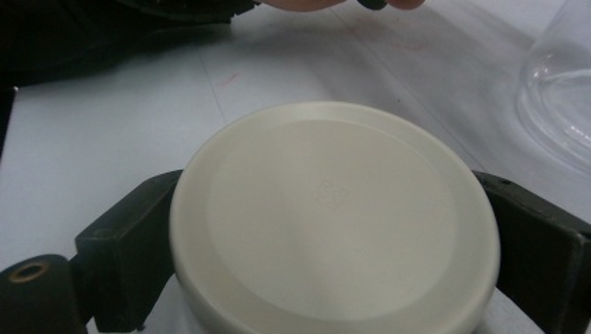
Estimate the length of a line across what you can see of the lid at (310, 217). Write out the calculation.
Physical span ≈ 7.5 cm
Endpoints: (170, 217), (494, 217)
Span in the image = 494 − 170 = 324 px
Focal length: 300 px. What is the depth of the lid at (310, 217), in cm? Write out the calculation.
Distance = focal length × physical span ÷ span in the image = 300 × 7.5 ÷ 324 = 6.9 cm
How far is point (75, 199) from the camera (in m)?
0.130
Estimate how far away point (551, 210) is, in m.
0.067
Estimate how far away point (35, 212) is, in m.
0.128
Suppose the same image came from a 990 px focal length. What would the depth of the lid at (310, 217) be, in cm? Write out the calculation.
Distance = focal length × physical span ÷ span in the image = 990 × 7.5 ÷ 324 = 22.9 cm
